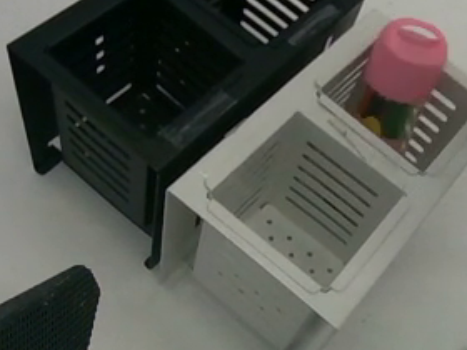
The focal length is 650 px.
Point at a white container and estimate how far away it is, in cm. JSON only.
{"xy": [297, 210], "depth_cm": 42.0}
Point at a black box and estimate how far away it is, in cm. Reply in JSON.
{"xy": [142, 74], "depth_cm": 43.3}
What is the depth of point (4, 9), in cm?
49.7
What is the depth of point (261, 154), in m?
0.351
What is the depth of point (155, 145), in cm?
32.3
